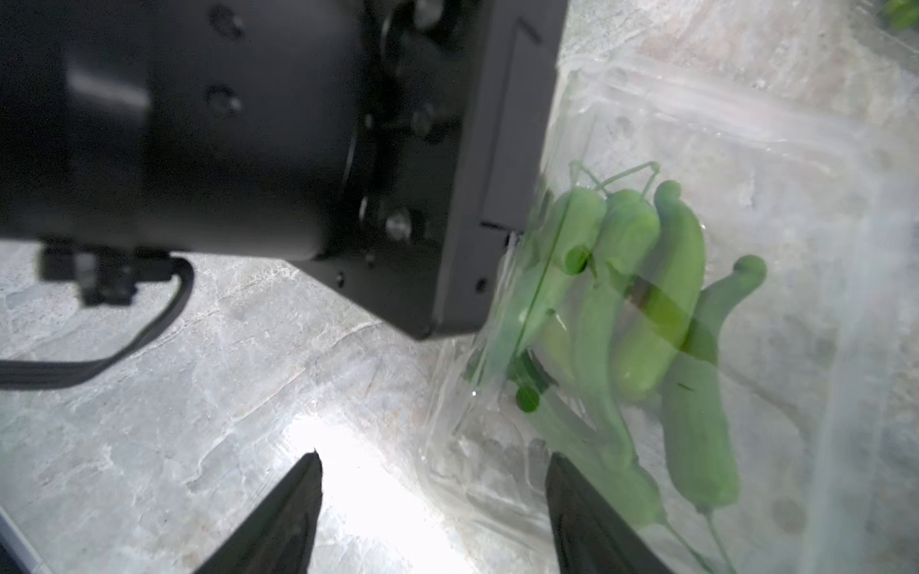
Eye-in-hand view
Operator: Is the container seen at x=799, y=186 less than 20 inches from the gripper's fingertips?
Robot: yes
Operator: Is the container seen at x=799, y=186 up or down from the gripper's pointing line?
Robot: up
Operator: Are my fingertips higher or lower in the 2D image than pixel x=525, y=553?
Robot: higher
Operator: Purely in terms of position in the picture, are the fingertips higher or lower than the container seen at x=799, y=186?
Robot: lower
